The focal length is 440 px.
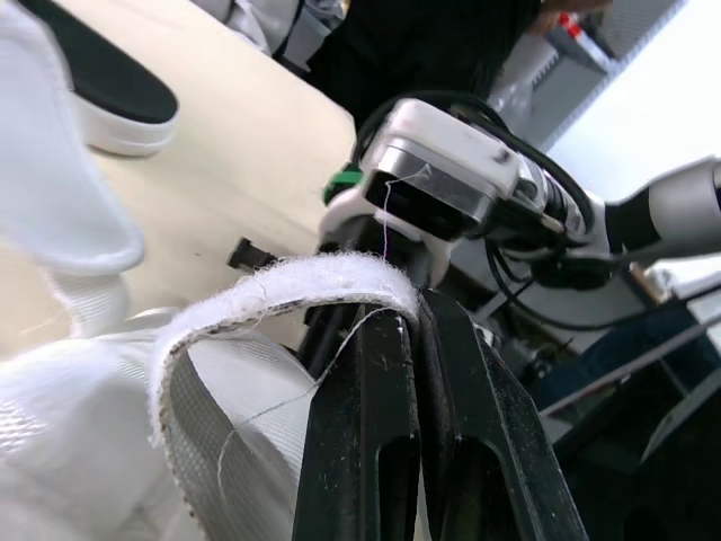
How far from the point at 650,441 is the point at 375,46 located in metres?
0.83

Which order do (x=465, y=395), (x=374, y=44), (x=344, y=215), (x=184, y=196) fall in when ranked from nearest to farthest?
1. (x=465, y=395)
2. (x=344, y=215)
3. (x=184, y=196)
4. (x=374, y=44)

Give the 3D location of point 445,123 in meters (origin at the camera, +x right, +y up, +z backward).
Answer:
(0.026, 0.047, -0.141)

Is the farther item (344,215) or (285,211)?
(285,211)

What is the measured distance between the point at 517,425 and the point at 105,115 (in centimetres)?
26.1

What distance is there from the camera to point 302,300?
0.229 ft

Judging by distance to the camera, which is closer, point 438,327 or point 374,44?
point 438,327

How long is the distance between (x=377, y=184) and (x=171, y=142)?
0.21m

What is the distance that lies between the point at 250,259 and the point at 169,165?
0.12m

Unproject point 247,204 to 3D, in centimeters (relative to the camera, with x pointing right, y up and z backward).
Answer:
(-8.1, 4.6, -30.8)

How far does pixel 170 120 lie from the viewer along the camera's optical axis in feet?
0.89

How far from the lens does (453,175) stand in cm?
13.8

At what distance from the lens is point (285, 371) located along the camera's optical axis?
0.13 meters

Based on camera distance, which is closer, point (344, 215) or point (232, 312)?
point (232, 312)

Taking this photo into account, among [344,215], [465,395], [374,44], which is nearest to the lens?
[465,395]

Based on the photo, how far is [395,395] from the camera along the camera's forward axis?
2.40 inches

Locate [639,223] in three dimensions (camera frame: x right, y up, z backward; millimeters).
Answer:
(187, 32, -299)

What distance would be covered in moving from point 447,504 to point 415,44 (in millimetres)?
926

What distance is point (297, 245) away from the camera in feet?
1.02

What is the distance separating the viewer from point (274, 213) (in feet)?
1.06

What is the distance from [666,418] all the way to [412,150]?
22.6 cm

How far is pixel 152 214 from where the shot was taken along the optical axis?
0.795ft

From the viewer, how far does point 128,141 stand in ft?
0.82
